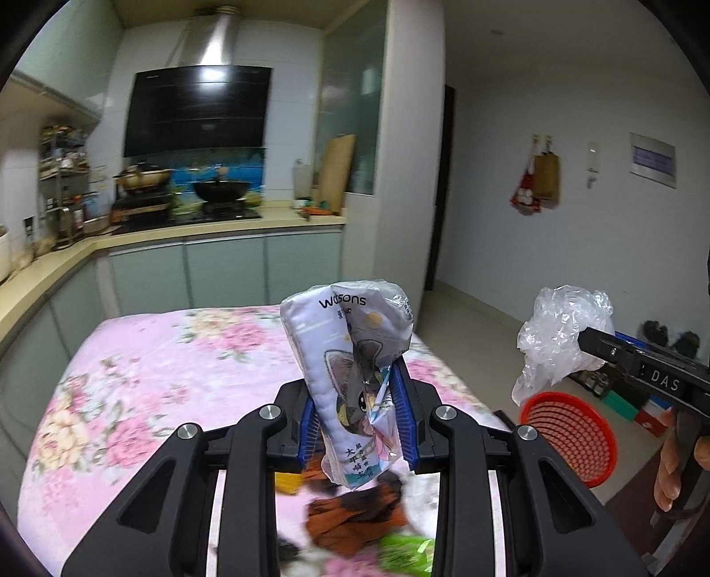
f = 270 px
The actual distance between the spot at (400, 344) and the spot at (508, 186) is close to 2254 mm.
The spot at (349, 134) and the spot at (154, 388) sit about 1292 mm from each other.
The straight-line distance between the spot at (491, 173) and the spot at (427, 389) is 2358 mm.
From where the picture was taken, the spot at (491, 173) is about 1903 mm away.
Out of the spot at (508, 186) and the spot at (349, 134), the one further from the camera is the spot at (508, 186).
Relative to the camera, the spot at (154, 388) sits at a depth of 292 mm.
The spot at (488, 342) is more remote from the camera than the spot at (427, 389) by 1674 mm.
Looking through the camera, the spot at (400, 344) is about 100 mm away.
